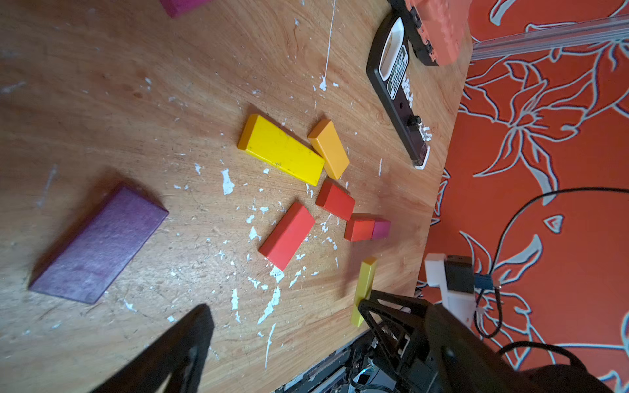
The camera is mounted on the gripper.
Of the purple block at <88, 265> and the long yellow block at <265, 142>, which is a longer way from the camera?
The long yellow block.
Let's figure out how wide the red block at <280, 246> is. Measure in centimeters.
3.2 centimeters.
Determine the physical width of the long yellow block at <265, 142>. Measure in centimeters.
2.9 centimeters.
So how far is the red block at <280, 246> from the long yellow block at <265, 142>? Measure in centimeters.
9.5 centimeters.
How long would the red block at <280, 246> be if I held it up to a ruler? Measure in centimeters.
6.0 centimeters.
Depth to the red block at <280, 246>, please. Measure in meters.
0.216 meters.
